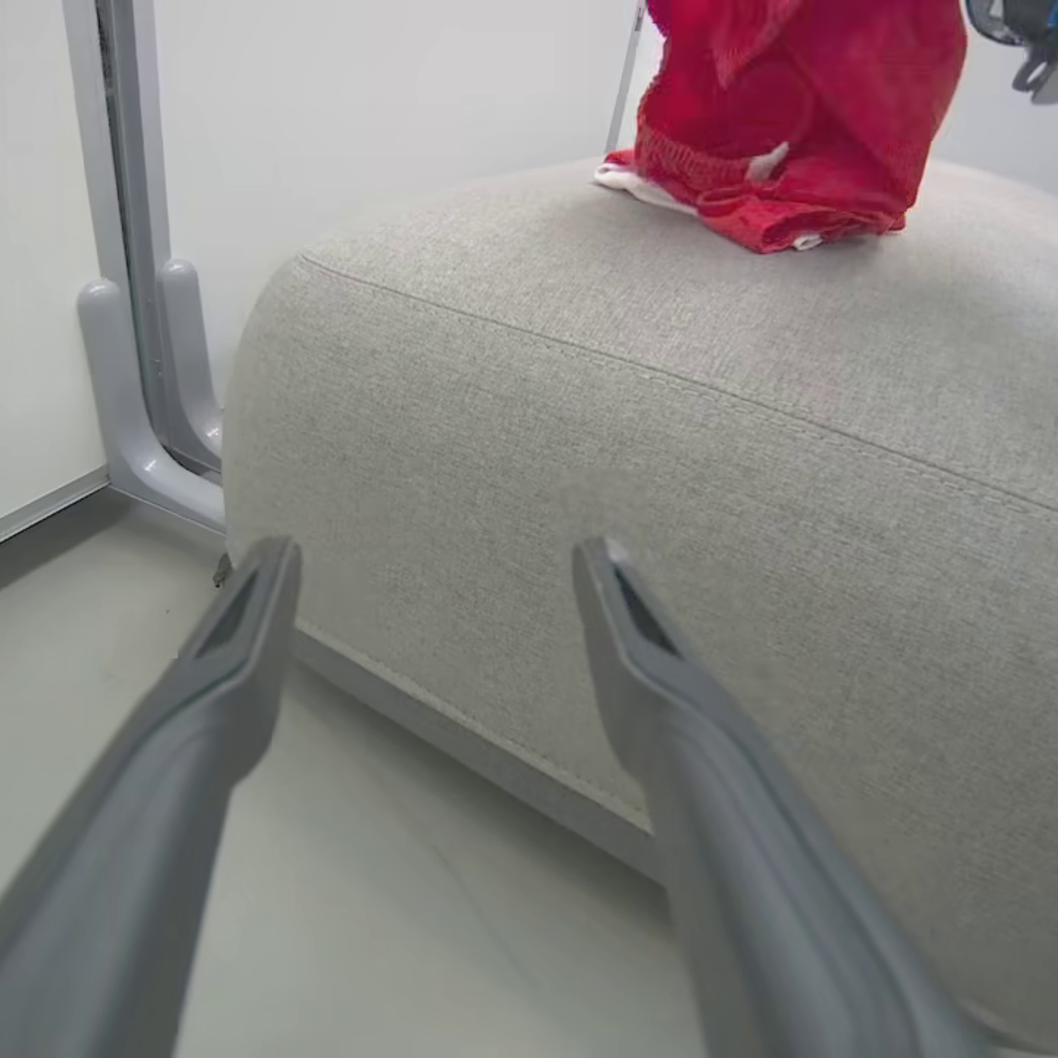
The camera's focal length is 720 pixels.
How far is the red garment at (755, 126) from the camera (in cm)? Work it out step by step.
Real span ≈ 13.9 cm
Endpoints: (639, 126), (936, 126)
Span in the image = 936 - 639 = 297 px
Depth = focal length × real span / span in the image = 720 × 13.9 / 297 = 33.7 cm
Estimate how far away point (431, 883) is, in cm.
45.4
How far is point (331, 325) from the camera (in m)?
0.364
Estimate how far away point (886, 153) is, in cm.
33.4
